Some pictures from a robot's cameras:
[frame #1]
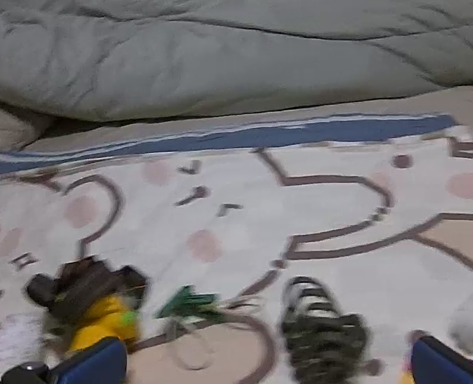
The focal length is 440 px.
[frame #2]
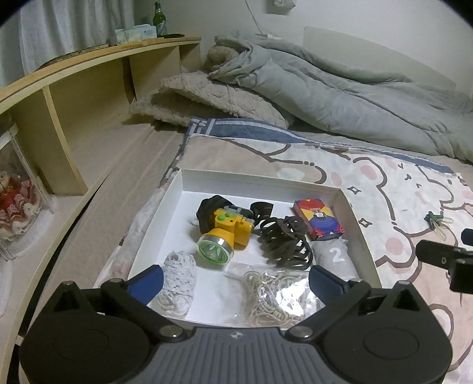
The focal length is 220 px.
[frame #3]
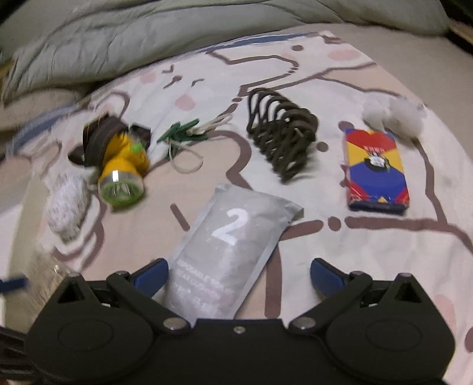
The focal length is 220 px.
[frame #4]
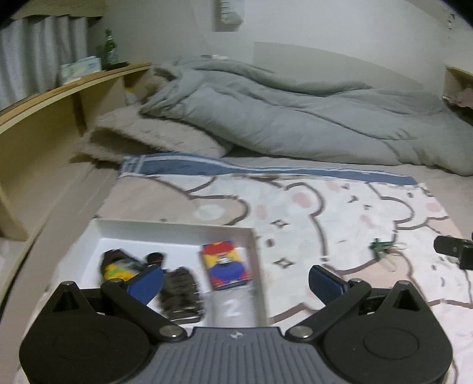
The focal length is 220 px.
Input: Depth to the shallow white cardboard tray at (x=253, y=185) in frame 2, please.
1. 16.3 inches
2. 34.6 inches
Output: 1
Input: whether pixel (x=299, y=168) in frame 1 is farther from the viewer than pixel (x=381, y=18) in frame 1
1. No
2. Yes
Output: 1
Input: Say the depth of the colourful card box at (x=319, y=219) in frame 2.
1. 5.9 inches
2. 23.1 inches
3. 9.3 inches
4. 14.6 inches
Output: 4
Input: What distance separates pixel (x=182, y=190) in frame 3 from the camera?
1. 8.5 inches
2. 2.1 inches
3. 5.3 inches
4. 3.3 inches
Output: 1
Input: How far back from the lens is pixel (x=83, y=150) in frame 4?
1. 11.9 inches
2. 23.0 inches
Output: 2
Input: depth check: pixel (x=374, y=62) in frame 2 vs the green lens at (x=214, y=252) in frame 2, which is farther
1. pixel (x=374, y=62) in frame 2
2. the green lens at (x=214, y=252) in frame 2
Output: 1
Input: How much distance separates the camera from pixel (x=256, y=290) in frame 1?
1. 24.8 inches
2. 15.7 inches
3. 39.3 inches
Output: 2
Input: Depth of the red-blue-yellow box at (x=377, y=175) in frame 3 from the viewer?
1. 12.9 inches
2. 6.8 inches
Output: 2
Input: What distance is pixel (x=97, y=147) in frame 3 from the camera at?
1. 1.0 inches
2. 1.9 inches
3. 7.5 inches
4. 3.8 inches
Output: 3
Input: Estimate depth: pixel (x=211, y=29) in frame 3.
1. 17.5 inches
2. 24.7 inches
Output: 1
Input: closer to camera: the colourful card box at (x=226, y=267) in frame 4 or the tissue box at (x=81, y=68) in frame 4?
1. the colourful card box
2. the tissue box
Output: 1
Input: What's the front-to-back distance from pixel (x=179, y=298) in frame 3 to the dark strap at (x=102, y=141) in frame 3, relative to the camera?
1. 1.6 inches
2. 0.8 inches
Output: 1
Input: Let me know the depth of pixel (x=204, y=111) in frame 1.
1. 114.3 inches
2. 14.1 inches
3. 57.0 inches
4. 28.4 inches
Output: 4
